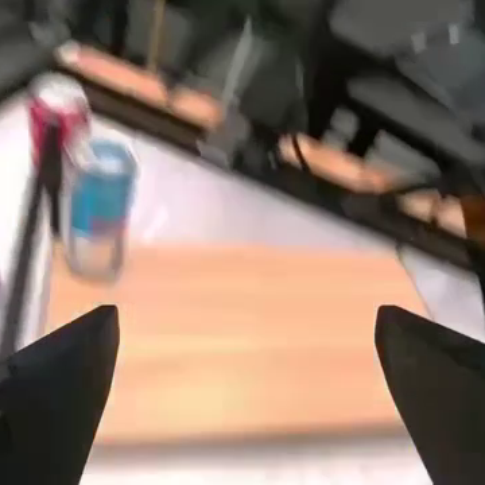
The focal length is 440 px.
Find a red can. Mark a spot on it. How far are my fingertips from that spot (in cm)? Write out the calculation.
Where the fingertips would meet: pixel (245, 322), depth ≈ 11.0 cm
Red can: pixel (58, 105), depth ≈ 45.5 cm
Forward = object depth - fingertip depth = 45.5 - 11.0 = 34.5 cm
Right of the fingertips ≈ -16.3 cm
Down from the fingertips ≈ -16.6 cm
Total distance = √(forward² + right² + down²) = √(34.5² + (-16.3)² + (-16.6)²) = 41.6 cm
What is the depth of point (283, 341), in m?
0.414
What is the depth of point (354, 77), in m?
0.830
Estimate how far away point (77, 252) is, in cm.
37.3
